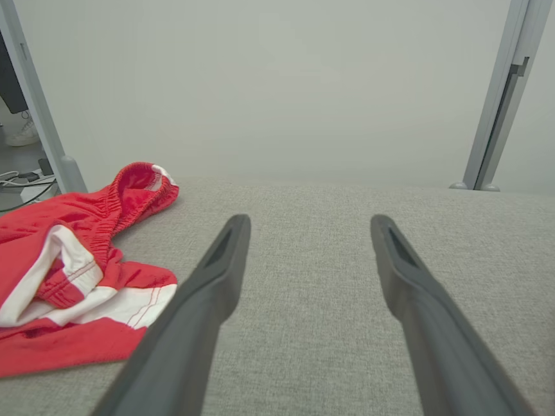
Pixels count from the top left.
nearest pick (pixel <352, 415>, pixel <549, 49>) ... pixel <352, 415>
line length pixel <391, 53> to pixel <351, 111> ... 13 centimeters
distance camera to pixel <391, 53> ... 55 centimeters
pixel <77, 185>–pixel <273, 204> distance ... 76 centimeters
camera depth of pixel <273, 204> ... 36 centimeters
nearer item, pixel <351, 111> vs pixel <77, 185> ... pixel <351, 111>
